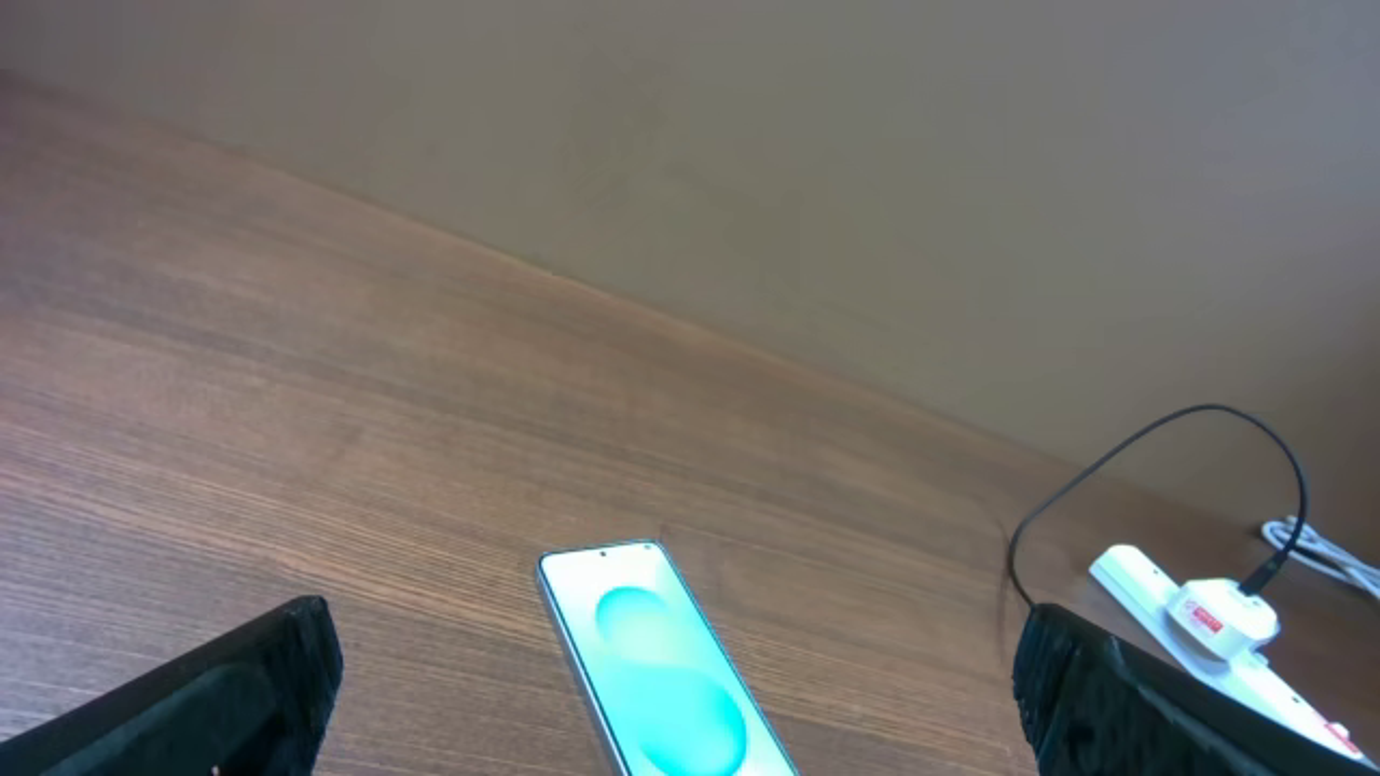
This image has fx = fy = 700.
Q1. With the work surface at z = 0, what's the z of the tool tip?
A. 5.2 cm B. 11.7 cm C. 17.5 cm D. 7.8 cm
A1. C

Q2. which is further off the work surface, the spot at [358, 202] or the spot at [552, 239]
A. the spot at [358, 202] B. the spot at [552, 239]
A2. B

